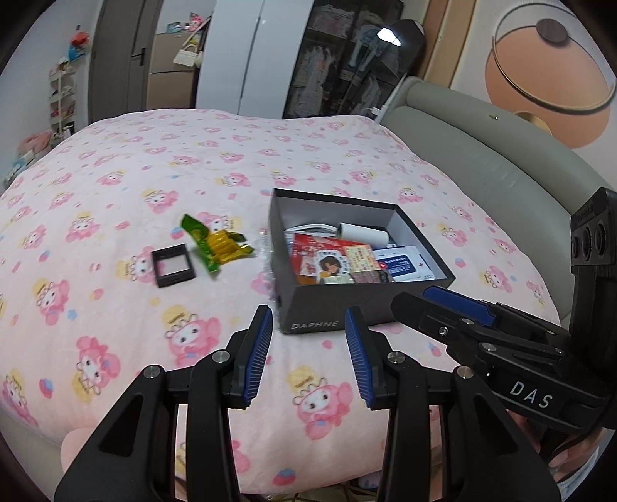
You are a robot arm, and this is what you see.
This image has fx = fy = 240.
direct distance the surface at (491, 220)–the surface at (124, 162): 123.5 centimetres
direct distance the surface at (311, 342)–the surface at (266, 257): 17.6 centimetres
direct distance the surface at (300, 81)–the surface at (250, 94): 44.7 centimetres
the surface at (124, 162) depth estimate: 53.2 centimetres
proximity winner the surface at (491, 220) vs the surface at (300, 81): The surface at (491, 220)
